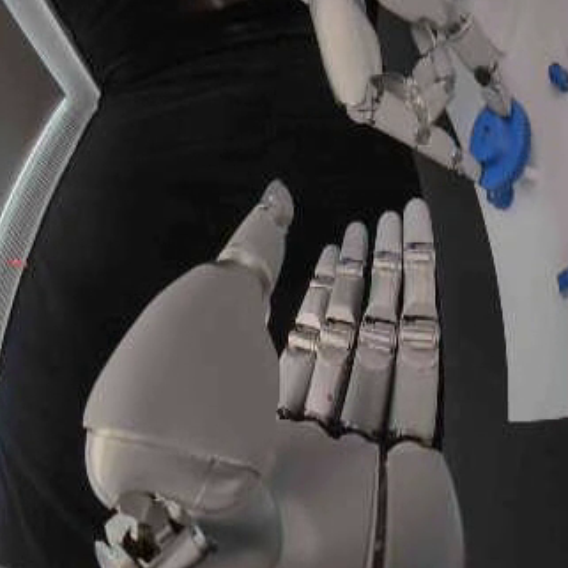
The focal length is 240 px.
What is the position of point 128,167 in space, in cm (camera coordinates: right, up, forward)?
(-66.3, 40.9, 84.8)

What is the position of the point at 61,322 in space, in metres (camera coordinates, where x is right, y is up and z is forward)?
(-0.801, -0.121, 0.626)

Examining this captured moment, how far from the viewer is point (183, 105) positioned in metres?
0.95

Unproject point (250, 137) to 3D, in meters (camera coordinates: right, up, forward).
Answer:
(-0.115, 0.432, 0.813)

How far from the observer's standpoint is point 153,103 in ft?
3.29

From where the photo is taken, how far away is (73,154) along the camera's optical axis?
97.2 cm

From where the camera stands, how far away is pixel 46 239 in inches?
30.26

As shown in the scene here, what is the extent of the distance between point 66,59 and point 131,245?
1.28m

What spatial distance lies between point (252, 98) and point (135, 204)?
0.59 m

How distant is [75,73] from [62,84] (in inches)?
4.45

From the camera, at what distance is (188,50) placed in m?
1.10

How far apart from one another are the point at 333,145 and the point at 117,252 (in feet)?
2.62

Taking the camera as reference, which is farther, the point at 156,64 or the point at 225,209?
the point at 156,64

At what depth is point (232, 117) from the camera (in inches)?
34.10

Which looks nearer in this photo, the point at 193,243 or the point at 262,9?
the point at 193,243

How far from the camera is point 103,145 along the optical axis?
0.94 meters

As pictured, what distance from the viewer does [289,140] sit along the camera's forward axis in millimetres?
783

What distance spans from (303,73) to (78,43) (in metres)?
1.45

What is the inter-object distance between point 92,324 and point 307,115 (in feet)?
3.15

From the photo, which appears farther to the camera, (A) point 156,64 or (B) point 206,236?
(A) point 156,64

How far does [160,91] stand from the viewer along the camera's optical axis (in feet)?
3.40
